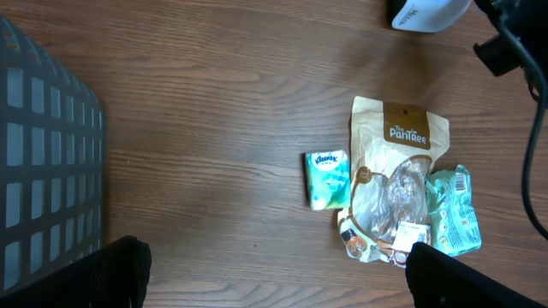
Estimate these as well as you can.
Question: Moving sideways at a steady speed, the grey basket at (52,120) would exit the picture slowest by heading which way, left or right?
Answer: Right

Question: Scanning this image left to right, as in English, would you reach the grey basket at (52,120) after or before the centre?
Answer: Before

